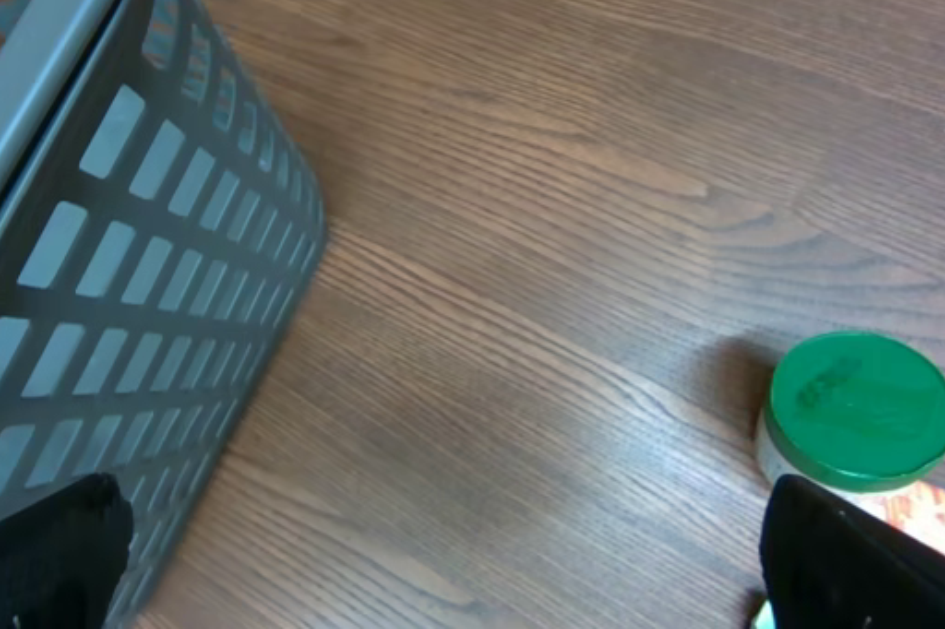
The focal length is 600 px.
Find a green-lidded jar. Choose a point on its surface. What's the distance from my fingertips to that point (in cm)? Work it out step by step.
Where the fingertips would meet: at (414, 510), depth ≈ 9.5 cm
Green-lidded jar: at (859, 417), depth ≈ 24.9 cm
Forward = object depth - fingertip depth = 24.9 - 9.5 = 15.4 cm
Right of the fingertips ≈ 18.5 cm
Down from the fingertips ≈ 1.7 cm
Straight-line distance = √(forward² + right² + down²) = √(15.4² + 18.5² + 1.7²) = 24.1 cm
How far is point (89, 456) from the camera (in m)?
0.23
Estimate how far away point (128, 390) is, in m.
0.23
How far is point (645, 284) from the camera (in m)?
0.36
